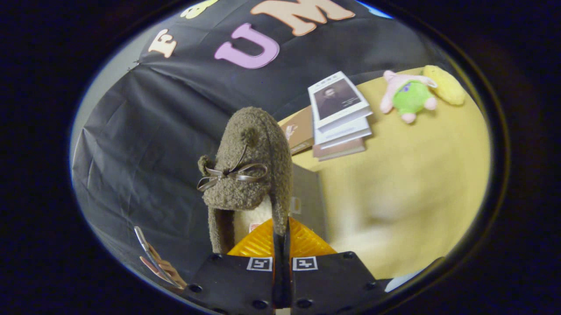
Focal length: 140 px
Query: Quick one: depth of the flat grey panel at x=308, y=201?
Options: 23.8 inches | 7.8 inches | 13.6 inches
Result: 13.6 inches
Query: How far back from the lens is point x=300, y=183?
Options: 19.6 inches | 13.8 inches
Result: 13.8 inches
Query: how about point x=331, y=198, is it farther than 30 inches from the camera
Options: No | Yes
Result: No
Query: Tell me how far into the scene point x=284, y=230 sits, measured from the camera.
Options: 6.5 inches | 4.3 inches
Result: 4.3 inches
Query: Depth of point x=292, y=159 from the viewer?
Options: 22.9 inches | 11.2 inches
Result: 22.9 inches
